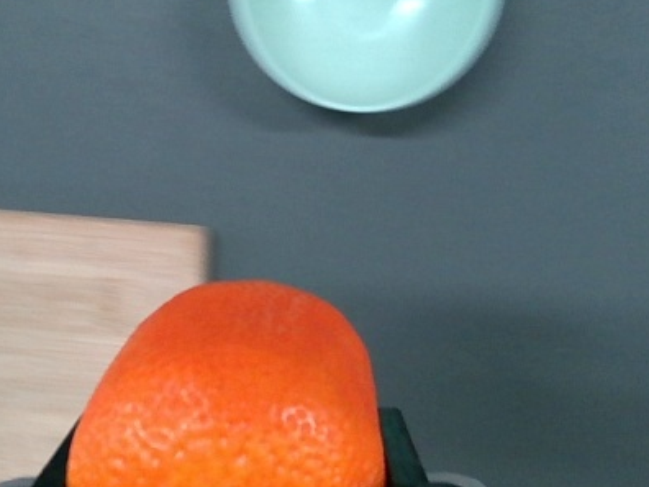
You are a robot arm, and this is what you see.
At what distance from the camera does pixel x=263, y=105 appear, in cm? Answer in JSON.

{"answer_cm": 38.6}

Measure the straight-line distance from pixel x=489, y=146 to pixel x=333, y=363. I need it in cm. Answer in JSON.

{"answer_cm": 29.3}

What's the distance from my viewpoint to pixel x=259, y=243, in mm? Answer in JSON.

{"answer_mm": 402}

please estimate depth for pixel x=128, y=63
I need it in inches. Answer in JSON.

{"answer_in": 15.0}

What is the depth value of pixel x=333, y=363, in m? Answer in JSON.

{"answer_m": 0.127}

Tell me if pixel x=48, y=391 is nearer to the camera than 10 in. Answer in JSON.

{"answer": false}

